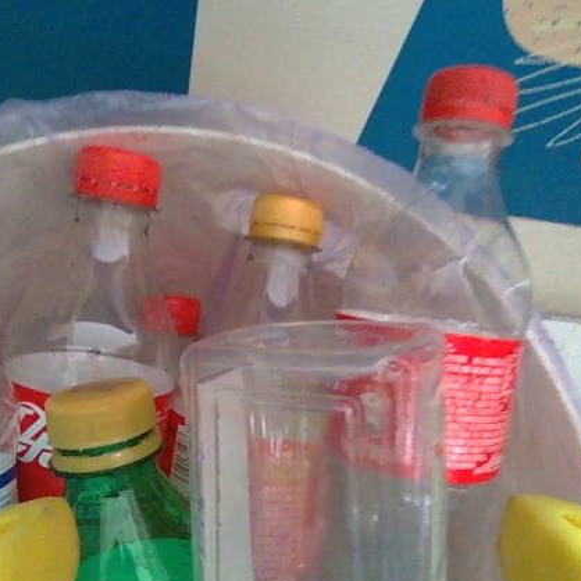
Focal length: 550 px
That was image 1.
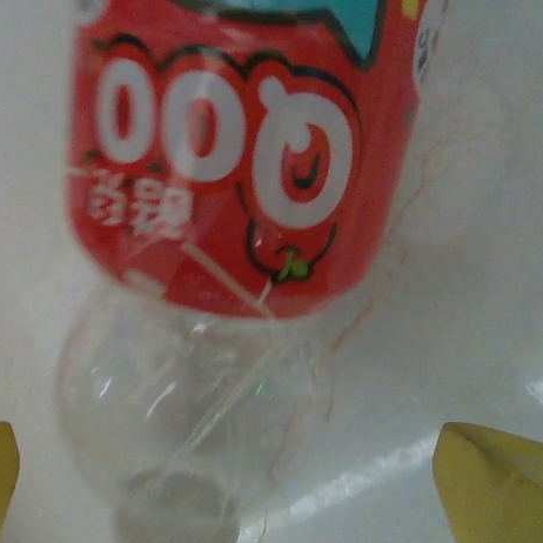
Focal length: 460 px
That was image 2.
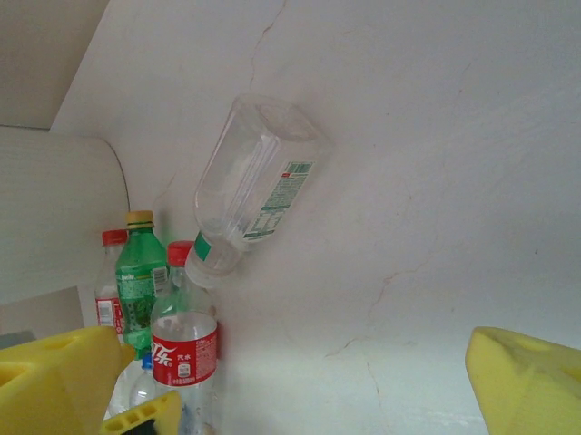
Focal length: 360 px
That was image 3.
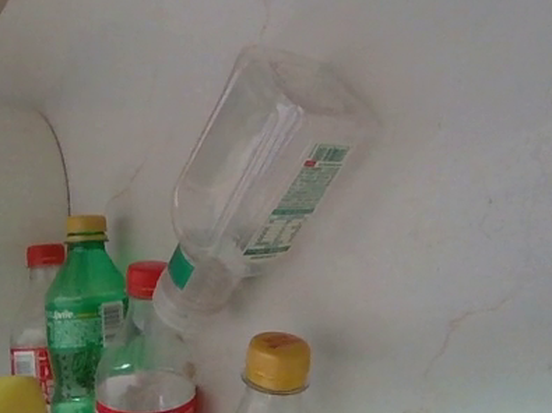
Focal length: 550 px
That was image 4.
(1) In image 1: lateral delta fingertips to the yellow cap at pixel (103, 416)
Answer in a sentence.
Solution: The horizontal offset in the image from the tool tip to the yellow cap at pixel (103, 416) is 4.8 centimetres left.
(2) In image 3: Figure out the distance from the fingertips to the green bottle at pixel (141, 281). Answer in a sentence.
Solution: The gap between the jaw tips and the green bottle at pixel (141, 281) is about 32.4 centimetres.
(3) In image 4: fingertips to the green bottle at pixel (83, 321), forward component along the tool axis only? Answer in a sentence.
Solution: The forward distance from the fingertips along the gripper's axis to the green bottle at pixel (83, 321) is 23.5 centimetres.
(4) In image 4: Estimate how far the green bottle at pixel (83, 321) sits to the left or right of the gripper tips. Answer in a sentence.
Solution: The left/right gap between the gripper fingers and the green bottle at pixel (83, 321) measures 16.2 centimetres left.
